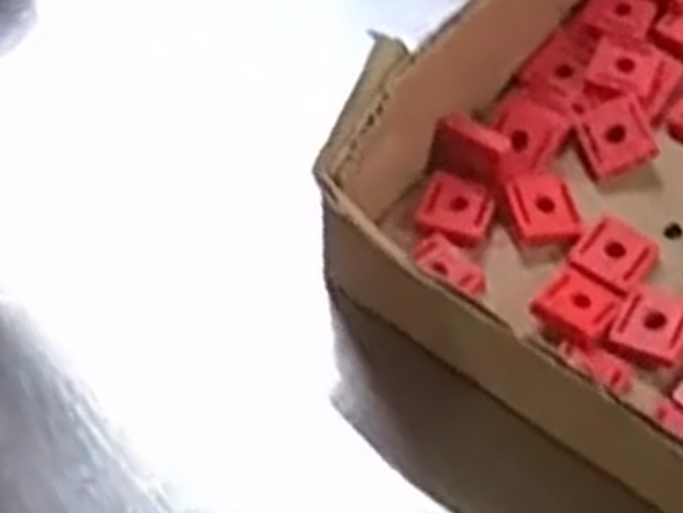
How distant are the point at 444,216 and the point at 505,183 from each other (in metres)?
0.013

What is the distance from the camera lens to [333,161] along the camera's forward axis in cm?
24.2

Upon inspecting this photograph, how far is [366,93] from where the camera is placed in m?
0.247

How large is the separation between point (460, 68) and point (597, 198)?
0.036 metres

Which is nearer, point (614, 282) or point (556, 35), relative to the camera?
point (614, 282)

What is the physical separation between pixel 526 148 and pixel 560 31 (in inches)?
1.32

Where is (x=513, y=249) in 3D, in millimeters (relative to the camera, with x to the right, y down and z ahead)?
(32, -1, 268)

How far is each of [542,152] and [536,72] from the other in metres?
0.023

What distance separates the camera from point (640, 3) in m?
0.292

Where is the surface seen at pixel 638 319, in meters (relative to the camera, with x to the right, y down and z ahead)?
(0.053, 0.011, 0.253)

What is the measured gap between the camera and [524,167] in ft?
0.890

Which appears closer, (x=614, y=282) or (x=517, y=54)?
(x=614, y=282)

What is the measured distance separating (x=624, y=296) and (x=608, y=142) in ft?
0.112

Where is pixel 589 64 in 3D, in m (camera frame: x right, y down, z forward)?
(0.049, -0.038, 0.284)

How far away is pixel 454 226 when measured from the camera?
0.268 meters

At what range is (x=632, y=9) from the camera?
0.291 meters

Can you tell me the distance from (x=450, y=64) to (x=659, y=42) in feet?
0.165

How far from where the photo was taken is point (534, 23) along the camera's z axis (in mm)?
286

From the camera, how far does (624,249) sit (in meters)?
0.264

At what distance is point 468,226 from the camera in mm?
268
